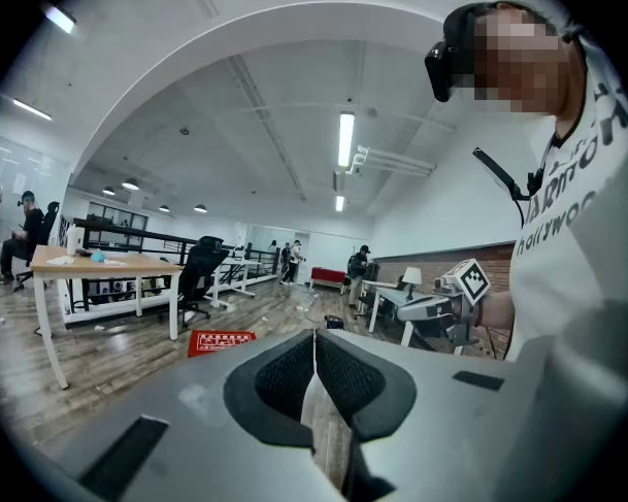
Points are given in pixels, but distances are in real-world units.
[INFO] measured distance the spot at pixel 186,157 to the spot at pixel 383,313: 672.2 centimetres.
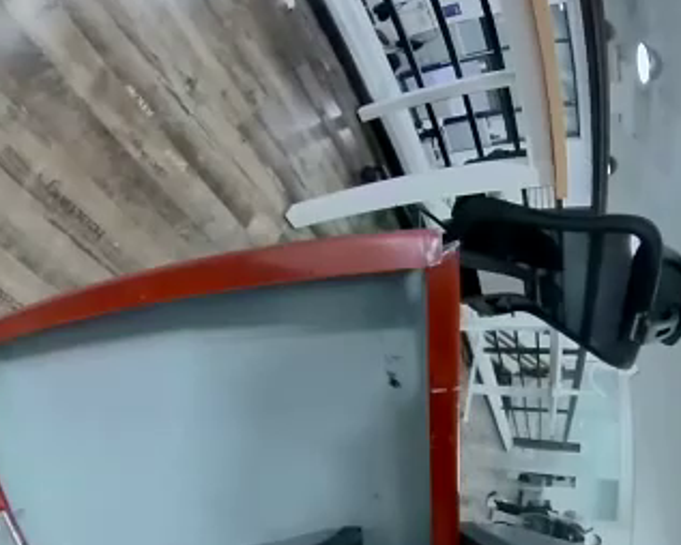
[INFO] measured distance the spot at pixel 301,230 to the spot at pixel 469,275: 56.4 centimetres.
